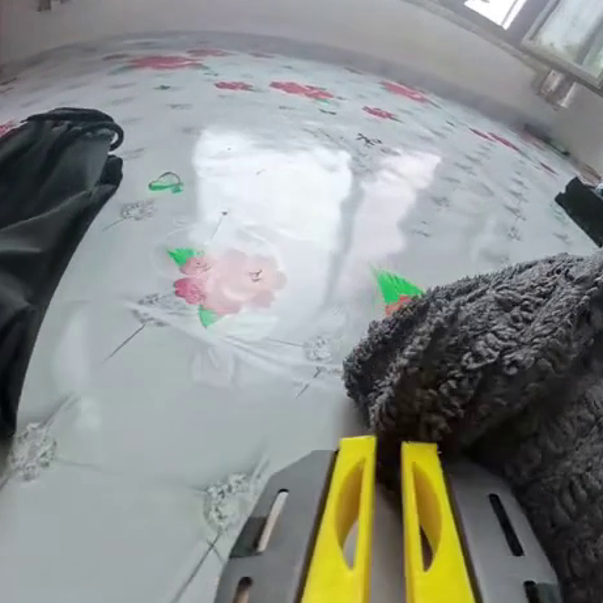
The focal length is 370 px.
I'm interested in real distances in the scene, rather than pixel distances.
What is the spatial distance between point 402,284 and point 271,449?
19.1 cm

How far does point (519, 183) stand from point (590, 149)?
1.536 metres

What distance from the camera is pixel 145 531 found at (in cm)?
13.8

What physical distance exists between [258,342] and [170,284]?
3.25 inches

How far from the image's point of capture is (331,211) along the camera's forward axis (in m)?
0.390

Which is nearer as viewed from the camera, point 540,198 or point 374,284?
point 374,284

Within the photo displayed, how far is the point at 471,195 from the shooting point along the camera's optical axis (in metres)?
0.550

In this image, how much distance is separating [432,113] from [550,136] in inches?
51.89

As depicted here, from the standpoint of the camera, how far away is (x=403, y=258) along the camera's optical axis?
0.348 metres

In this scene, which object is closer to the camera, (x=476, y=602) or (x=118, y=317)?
(x=476, y=602)

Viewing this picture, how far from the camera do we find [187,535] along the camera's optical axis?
0.139 metres

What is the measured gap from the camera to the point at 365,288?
0.297 metres

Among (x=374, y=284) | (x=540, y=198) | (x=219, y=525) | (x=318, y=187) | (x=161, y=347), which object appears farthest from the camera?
(x=540, y=198)

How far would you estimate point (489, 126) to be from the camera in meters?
1.261

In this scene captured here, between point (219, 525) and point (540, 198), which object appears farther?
point (540, 198)

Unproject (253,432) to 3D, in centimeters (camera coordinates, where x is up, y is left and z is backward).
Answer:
(-6.5, 2.7, -18.4)

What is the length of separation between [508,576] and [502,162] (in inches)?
39.02

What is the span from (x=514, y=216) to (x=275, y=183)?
38.3cm

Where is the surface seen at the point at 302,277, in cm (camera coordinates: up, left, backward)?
(1.8, -0.1, -29.3)

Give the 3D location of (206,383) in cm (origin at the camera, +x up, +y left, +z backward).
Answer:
(-4.2, 5.4, -20.4)

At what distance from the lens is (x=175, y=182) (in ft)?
1.262

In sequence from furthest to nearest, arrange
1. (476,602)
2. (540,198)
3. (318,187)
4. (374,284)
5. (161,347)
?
(540,198) → (318,187) → (374,284) → (161,347) → (476,602)

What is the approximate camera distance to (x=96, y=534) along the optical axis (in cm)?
13.4
